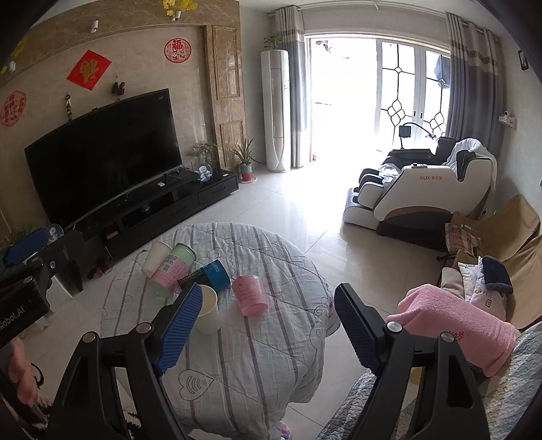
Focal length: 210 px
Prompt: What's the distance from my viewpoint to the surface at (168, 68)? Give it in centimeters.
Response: 142 cm

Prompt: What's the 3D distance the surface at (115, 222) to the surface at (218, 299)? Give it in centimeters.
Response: 159 cm

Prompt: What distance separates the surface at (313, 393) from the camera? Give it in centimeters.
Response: 49 cm

